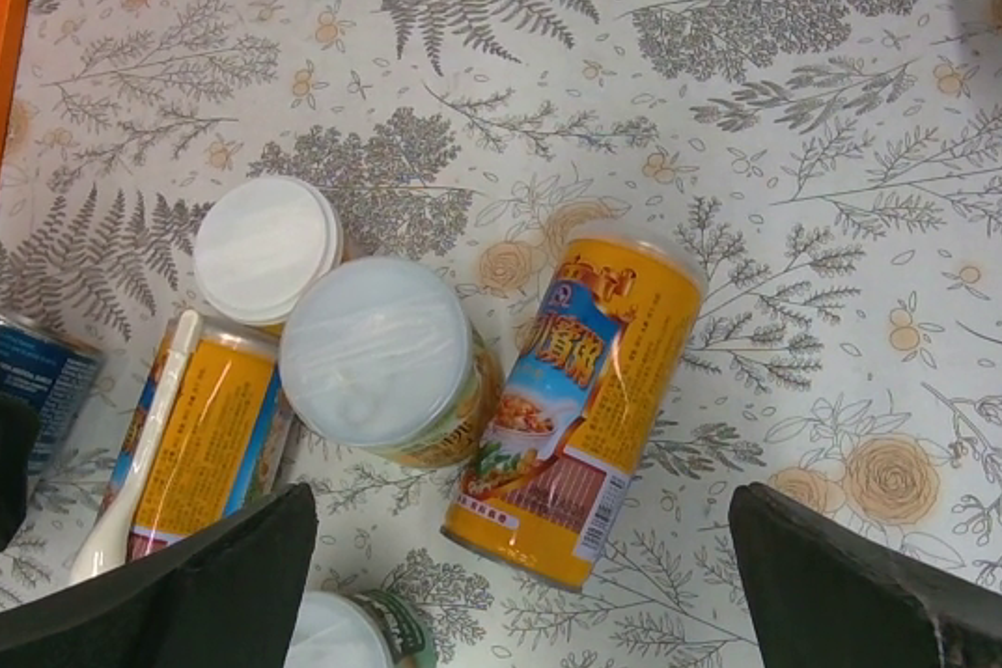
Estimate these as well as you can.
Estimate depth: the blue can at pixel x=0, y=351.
323 mm.
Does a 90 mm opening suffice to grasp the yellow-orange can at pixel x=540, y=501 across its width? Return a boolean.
True
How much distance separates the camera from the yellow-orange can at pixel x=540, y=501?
277 mm.
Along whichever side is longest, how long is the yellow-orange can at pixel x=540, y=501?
135 mm.
